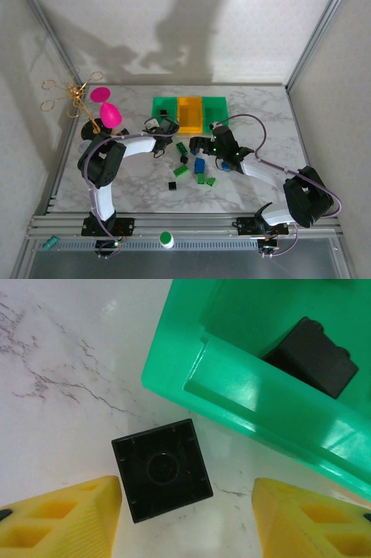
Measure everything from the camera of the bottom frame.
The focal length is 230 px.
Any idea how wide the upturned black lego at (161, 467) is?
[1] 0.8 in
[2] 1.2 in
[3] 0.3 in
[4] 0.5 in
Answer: [2] 1.2 in
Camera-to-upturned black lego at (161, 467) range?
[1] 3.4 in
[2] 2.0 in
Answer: [1] 3.4 in
